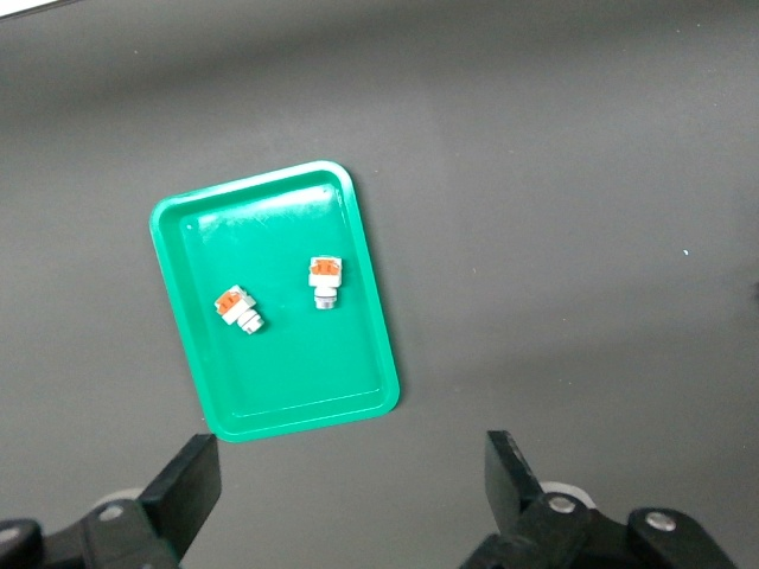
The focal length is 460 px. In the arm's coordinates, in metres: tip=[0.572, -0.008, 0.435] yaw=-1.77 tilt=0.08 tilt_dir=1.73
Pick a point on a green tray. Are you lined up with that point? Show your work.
Green tray: at (371, 312)
Spot straight below the gripper: (401, 297)
Error right in the picture ≈ -0.036 m
Error up in the picture ≈ -0.013 m
Picture right, in the arm's axes = (cos(yaw), sin(yaw)) = (cos(-1.77), sin(-1.77)) = (-0.198, -0.980)
Picture up, in the arm's axes = (-sin(yaw), cos(yaw)) = (0.980, -0.198)
Move = error right * picture right + error up * picture up = -0.036 * (-0.198, -0.980) + (-0.013) * (0.980, -0.198) = (-0.006, 0.038) m
Target = tip + move = (0.572, -0.008) + (-0.006, 0.038) = (0.566, 0.030) m
Distance to move = sqrt((-0.006)^2 + 0.038^2) = 0.038 m
Lined up (within 0.02 m)? 0.038 >= 0.02, so no
